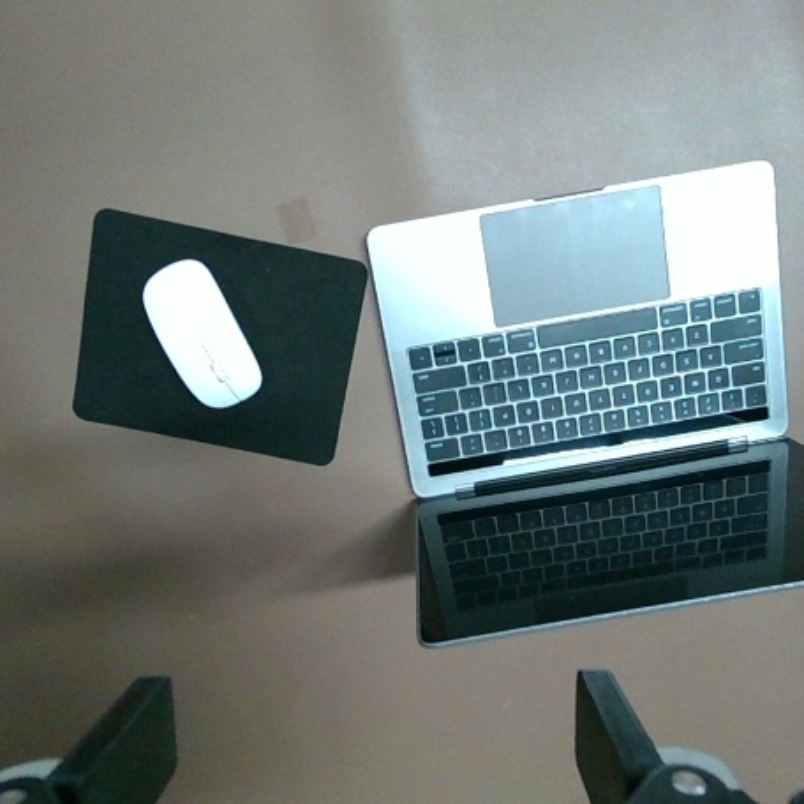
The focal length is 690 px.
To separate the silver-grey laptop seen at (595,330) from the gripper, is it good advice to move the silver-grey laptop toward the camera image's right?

yes

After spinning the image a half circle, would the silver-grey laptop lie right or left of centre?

left

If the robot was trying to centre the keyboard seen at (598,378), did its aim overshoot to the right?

no

